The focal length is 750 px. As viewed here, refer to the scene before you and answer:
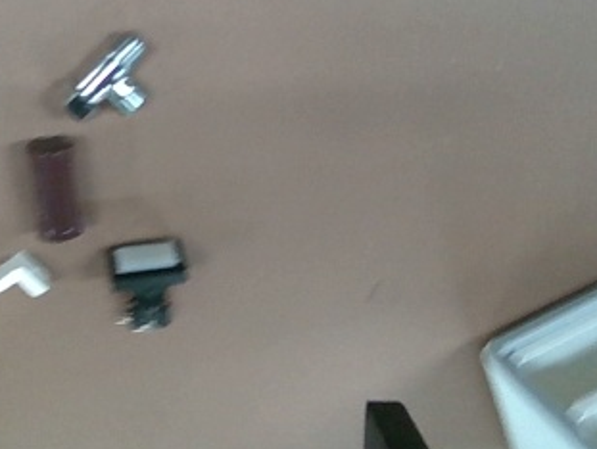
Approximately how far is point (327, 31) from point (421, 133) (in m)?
0.105

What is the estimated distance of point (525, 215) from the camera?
1.933 ft

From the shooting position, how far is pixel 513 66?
528 mm

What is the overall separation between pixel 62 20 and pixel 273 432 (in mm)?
363

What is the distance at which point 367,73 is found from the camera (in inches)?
19.47

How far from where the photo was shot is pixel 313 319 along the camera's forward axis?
0.571 meters

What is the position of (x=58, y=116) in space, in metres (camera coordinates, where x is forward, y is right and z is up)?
(0.440, -0.147, 0.066)

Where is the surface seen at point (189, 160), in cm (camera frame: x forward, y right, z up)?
(48.1, -7.2, 4.2)

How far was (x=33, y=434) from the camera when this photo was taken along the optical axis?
0.539 metres

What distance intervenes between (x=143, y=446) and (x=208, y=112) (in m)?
0.270

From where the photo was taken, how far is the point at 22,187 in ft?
1.486

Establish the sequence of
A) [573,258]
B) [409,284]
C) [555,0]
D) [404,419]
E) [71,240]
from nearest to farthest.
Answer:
[404,419] < [71,240] < [555,0] < [409,284] < [573,258]

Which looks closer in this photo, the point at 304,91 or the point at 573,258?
the point at 304,91

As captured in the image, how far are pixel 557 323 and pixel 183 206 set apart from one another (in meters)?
0.315

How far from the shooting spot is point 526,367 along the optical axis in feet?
2.001

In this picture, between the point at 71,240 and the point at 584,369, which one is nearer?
the point at 71,240

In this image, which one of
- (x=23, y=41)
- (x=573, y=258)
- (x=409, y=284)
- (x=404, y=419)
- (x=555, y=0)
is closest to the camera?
(x=404, y=419)

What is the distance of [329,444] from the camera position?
633 millimetres

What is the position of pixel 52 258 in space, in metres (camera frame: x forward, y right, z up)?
(0.482, -0.163, -0.023)

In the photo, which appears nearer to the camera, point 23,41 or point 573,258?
point 23,41

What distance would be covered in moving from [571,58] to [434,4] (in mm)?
116

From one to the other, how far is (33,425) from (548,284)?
412mm

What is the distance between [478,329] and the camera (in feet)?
2.053
